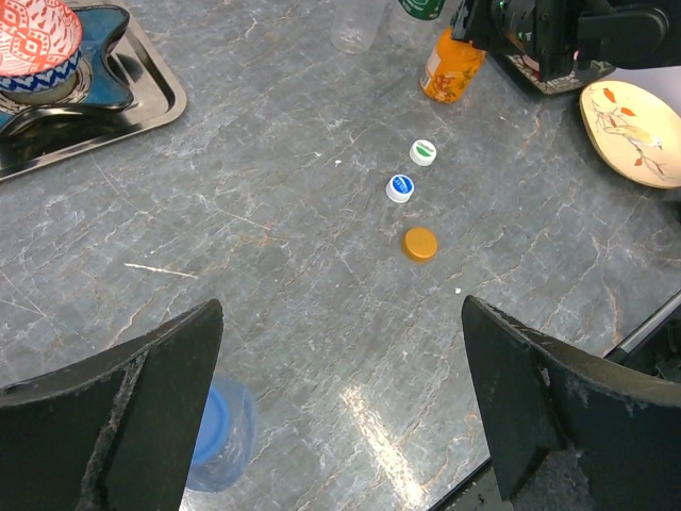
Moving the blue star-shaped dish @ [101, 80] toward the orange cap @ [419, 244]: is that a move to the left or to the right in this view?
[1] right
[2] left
1
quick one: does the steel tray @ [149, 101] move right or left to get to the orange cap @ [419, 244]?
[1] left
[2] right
2
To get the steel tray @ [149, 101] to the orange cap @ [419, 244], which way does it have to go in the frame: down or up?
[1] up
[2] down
2
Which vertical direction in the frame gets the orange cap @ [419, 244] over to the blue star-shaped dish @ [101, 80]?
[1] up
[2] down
1
